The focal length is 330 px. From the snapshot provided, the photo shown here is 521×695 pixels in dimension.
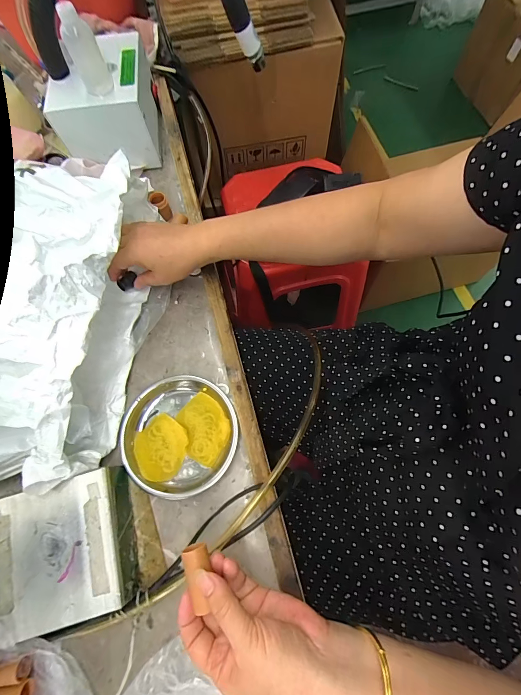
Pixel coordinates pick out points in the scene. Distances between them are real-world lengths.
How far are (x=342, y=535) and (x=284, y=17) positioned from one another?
0.840 metres

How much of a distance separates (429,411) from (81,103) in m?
0.559

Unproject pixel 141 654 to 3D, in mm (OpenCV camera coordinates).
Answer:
(-115, 297, 315)

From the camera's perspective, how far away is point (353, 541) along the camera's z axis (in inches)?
15.76

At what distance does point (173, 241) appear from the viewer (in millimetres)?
373

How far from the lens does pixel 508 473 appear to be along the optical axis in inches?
7.07

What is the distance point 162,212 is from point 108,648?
0.519 metres

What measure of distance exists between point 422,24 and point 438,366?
2.342 m

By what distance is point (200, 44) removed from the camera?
22.87 inches

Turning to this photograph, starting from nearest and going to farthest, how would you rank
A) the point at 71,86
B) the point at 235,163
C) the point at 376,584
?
the point at 376,584, the point at 71,86, the point at 235,163

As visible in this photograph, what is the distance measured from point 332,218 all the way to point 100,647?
491mm

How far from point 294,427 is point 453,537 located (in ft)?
0.895

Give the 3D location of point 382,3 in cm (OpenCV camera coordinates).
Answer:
(62.4, -176.1, 166.7)

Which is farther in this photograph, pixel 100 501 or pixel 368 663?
pixel 100 501

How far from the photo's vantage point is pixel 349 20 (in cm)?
166.0

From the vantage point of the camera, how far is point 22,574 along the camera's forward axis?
0.298 m

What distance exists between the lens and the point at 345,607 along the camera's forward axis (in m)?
0.398

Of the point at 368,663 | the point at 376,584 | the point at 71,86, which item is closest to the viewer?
the point at 368,663

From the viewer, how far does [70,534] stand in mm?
308

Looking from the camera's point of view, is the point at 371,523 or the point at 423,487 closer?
the point at 423,487

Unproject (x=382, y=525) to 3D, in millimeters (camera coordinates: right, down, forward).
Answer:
(125, 182, 335)

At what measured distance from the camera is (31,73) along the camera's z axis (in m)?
0.632

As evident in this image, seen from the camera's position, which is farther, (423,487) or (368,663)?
(423,487)
